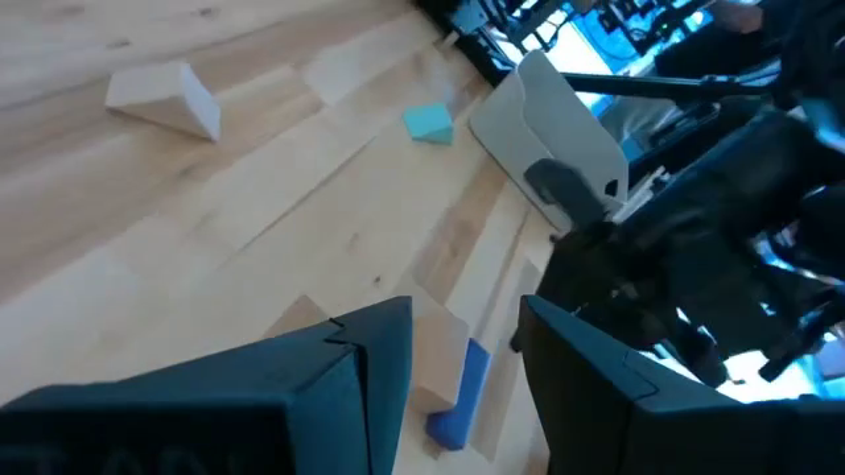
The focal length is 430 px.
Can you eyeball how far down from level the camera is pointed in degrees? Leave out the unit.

40

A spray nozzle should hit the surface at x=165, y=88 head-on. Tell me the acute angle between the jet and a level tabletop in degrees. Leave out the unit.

47

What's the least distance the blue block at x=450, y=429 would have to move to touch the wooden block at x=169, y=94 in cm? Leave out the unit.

21.6

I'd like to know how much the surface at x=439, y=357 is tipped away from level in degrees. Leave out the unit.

20

